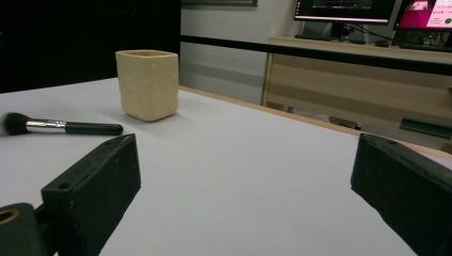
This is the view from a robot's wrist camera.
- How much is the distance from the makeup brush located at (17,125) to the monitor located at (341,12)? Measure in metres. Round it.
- It's about 1.83 metres.
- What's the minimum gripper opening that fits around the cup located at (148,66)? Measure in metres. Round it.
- I'd say 0.10 metres.
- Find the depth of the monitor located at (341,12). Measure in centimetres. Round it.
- The monitor located at (341,12) sits about 157 centimetres away.
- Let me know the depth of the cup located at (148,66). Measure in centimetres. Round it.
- 36 centimetres or so.
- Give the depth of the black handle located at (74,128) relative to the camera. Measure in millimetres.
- Roughly 334 millimetres.
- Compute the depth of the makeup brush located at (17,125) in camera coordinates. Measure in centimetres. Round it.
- Close to 32 centimetres.
